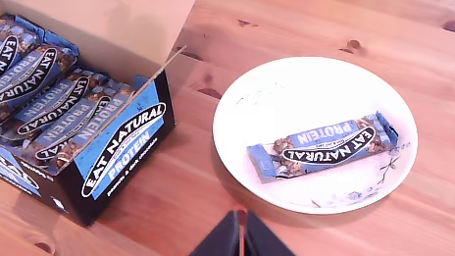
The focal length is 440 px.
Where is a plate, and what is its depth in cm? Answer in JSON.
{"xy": [252, 96], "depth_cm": 48.1}
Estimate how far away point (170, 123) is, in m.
0.47
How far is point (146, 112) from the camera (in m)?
0.41
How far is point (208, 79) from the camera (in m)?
0.53
